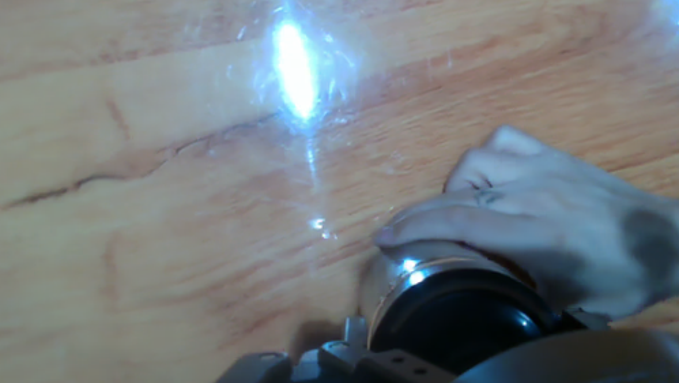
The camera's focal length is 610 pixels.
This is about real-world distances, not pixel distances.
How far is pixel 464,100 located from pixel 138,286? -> roughly 0.181 m
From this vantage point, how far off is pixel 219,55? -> roughly 0.295 m
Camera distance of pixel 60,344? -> roughly 0.300 m
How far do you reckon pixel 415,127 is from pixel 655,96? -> roughly 0.119 m
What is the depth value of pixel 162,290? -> roughly 0.300 m
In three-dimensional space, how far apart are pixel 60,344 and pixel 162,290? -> roughly 0.054 m
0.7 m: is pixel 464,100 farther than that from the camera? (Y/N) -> N
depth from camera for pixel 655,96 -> roughly 0.299 m
